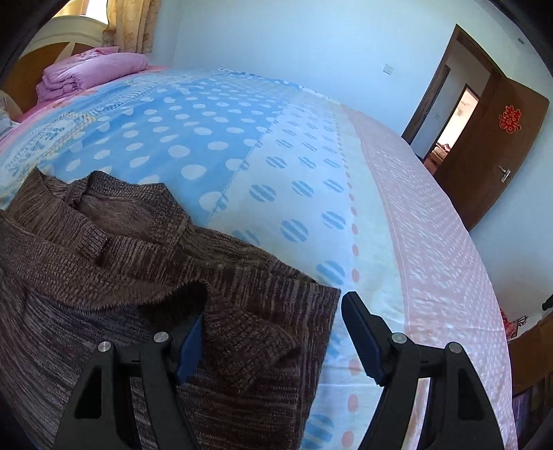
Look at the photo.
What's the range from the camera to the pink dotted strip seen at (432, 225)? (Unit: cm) 33.5
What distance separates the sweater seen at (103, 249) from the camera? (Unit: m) 0.126
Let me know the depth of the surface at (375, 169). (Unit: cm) 40.5
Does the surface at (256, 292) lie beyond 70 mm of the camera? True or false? true
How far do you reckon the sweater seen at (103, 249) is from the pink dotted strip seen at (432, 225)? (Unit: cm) 48.6
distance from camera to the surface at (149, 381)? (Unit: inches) 1.8
